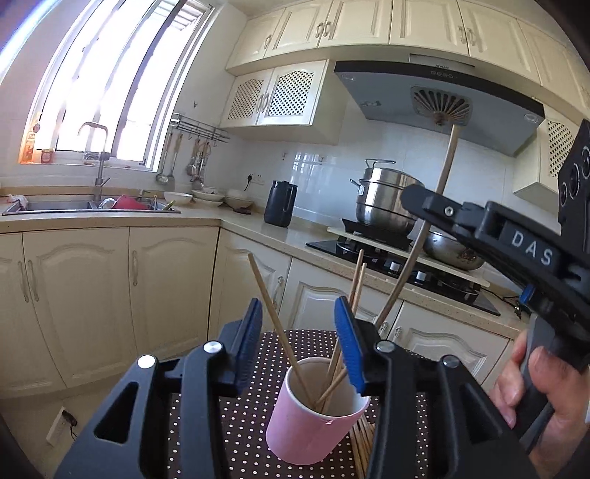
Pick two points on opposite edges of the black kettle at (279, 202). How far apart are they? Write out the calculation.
Physical size ≈ 13.6 cm
Endpoints: (267, 200), (293, 206)
Size in pixels = √((293 - 267)² + (206 - 200)²) = 27 px
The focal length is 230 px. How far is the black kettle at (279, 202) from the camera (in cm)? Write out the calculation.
Distance = focal length · physical size / size in pixels = 230 · 13.6 / 27 = 115.9 cm
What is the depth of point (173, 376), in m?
0.06
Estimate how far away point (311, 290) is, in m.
0.76
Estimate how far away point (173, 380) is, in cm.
6.2
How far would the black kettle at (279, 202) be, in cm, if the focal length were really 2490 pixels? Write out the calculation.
Distance = focal length · physical size / size in pixels = 2490 · 13.6 / 27 = 1254.2 cm
